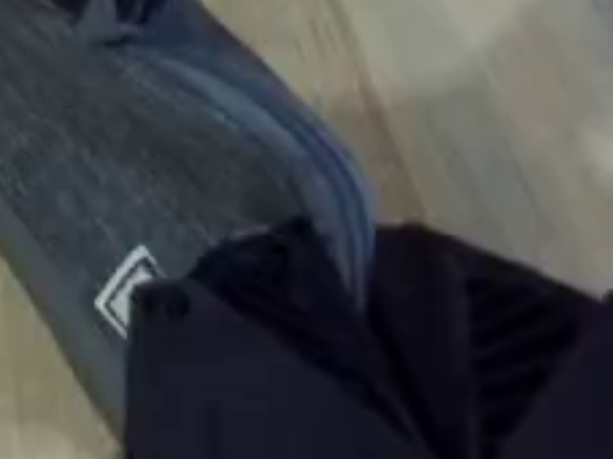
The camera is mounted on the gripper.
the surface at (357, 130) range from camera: 13.1 in
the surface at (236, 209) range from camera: 7.9 in
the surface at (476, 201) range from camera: 12.8 in
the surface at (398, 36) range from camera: 14.2 in
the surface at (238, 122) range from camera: 7.7 in
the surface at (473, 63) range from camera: 14.2 in
